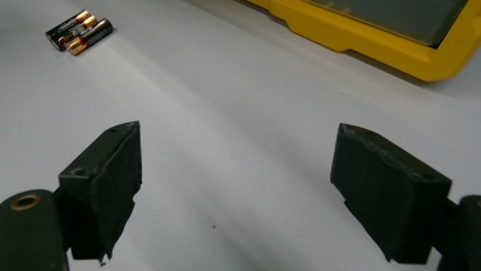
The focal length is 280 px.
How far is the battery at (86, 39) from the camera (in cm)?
28.0
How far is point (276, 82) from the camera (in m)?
0.217
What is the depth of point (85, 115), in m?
0.215
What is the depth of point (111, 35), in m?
0.285
